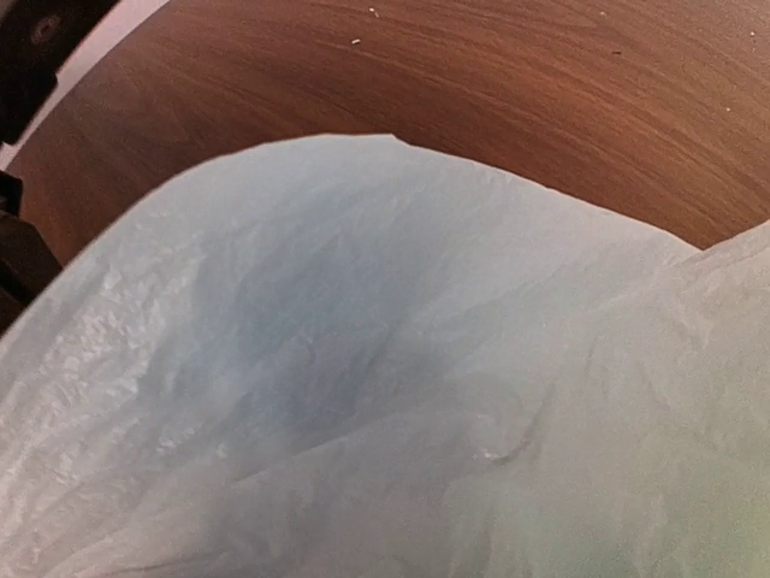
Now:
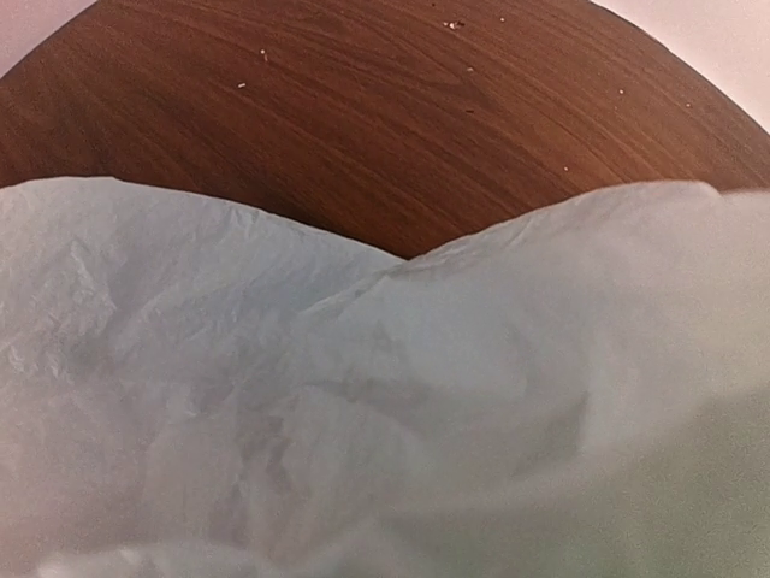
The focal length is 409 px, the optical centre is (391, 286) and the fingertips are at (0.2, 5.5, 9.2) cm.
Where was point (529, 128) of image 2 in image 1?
[681, 68]
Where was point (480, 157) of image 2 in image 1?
[643, 97]
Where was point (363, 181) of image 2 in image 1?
[523, 124]
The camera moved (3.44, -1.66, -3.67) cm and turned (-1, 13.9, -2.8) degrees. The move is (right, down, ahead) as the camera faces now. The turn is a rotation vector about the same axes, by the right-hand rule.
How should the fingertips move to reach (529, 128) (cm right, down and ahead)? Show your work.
Same point in image 1: (681, 68)
Lens distortion: too large to triangulate
Depth: about 22.7 cm
Right of the camera: about 8.5 cm
Down from the camera: about -9.7 cm
From the fingertips = (right, down, depth) - fingertips = (8.5, -9.7, 22.7) - (0.2, 5.5, 9.2) = (8.3, -15.2, 13.5) cm
Between the fingers? no
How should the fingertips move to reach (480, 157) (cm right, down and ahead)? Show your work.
Same point in image 1: (643, 97)
Lens distortion: too large to triangulate
Depth: about 21.6 cm
Right of the camera: about 5.0 cm
Down from the camera: about -7.2 cm
From the fingertips = (right, down, depth) - fingertips = (5.0, -7.2, 21.6) - (0.2, 5.5, 9.2) = (4.8, -12.7, 12.4) cm
Between the fingers? no
